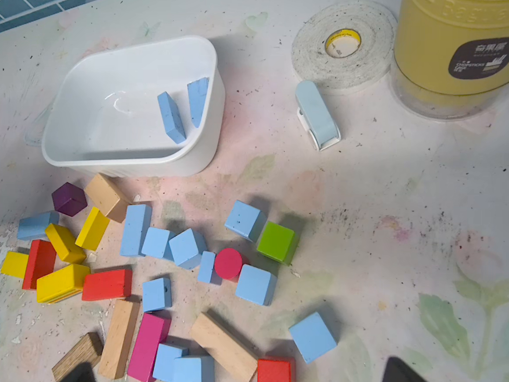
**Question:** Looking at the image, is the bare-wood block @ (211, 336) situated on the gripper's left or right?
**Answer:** Horizontally, the bare-wood block @ (211, 336) is offset from the gripper to the left.

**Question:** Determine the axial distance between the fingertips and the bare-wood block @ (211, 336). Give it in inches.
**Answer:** Along where the gripper points, the separation between its tips and the bare-wood block @ (211, 336) is 5.8 inches.

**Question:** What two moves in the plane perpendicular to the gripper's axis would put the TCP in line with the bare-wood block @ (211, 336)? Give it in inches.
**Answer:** Aligning the claw with the bare-wood block @ (211, 336) in the gripper's own frame takes 0.9 inches left and 6.2 inches down.

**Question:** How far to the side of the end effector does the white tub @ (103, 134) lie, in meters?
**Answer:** The side-to-side move that centers the gripper on the white tub @ (103, 134) is 0.206 meters left.

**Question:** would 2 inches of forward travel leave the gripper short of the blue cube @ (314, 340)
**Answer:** Yes

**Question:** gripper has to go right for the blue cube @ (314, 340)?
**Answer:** Yes

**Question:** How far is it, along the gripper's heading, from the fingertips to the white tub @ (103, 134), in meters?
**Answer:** Projected onto the approach axis, the distance from the fingertips to the white tub @ (103, 134) comes to 0.396 meters.

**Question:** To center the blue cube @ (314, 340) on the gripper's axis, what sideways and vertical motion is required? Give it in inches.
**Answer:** The in-plane displacement from the gripper axis to the blue cube @ (314, 340) amounts to 2.7 inches right and 4.8 inches down.

